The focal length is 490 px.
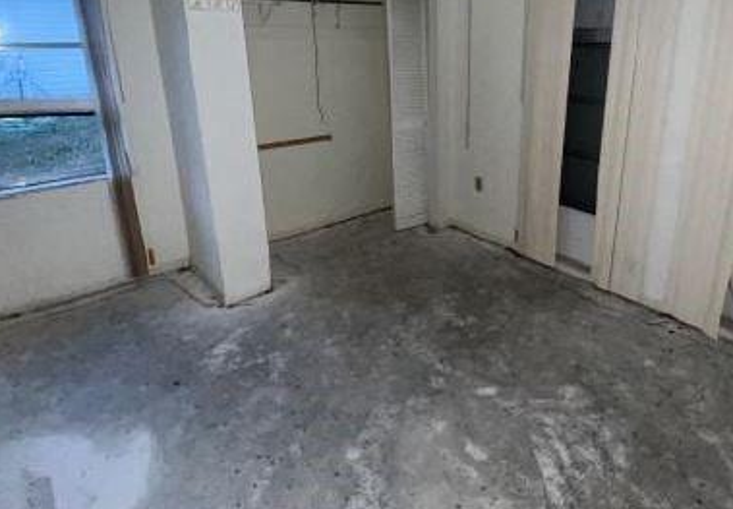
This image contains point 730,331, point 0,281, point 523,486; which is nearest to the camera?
point 523,486

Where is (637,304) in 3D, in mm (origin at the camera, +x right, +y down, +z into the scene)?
(1762, 329, 2991)

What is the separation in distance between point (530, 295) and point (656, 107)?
1.44m

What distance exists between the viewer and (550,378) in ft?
8.19

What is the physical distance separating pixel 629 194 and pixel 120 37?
3316 mm

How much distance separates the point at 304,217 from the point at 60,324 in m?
1.85

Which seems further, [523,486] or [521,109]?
[521,109]

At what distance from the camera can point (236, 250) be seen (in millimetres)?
3333

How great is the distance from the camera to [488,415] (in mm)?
2316

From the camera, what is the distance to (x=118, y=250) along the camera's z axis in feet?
12.2

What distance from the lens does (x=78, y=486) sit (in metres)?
2.25

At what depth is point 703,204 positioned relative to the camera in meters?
2.45

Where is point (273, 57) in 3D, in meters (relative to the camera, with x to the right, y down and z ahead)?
(-0.71, -1.57, 3.93)

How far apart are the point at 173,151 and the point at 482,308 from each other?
2.37m

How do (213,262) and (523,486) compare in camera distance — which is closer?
(523,486)

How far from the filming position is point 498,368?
8.57 ft

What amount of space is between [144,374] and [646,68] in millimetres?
3197

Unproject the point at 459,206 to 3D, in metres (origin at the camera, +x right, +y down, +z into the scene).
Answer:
(0.86, -0.45, 4.36)

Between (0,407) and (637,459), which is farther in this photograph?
(0,407)

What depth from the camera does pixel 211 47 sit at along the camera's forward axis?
2.85 meters

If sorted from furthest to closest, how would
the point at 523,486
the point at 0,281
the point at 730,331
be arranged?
the point at 0,281 > the point at 730,331 > the point at 523,486

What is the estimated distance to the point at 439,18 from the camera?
367 centimetres

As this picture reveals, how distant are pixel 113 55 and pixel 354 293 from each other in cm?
211
